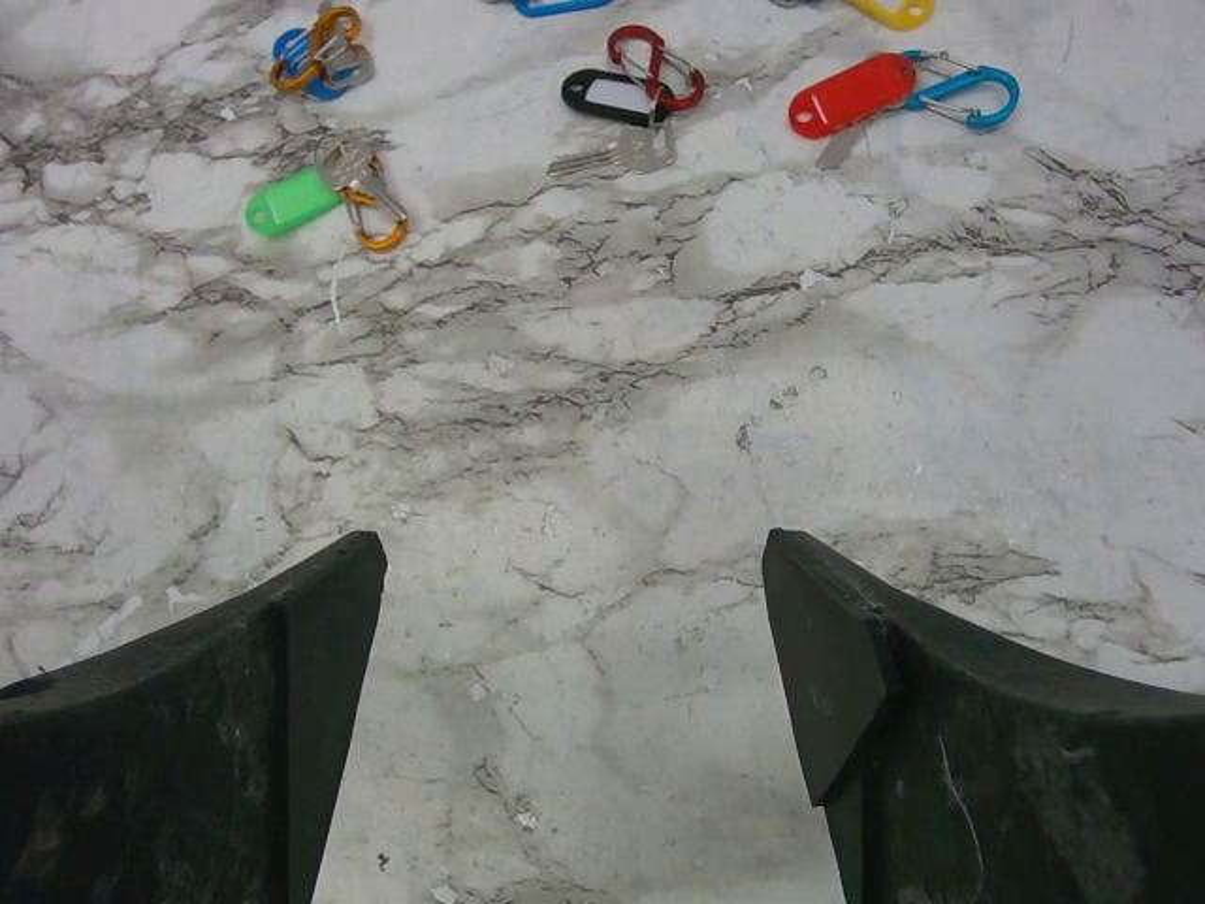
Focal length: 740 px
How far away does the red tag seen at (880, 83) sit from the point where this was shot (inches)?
~11.0 inches.

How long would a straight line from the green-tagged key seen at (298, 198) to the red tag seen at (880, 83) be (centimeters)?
~24.4 centimeters.

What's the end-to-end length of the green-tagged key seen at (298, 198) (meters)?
~0.039 meters.

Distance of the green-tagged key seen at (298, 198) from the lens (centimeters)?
~32.1 centimeters.

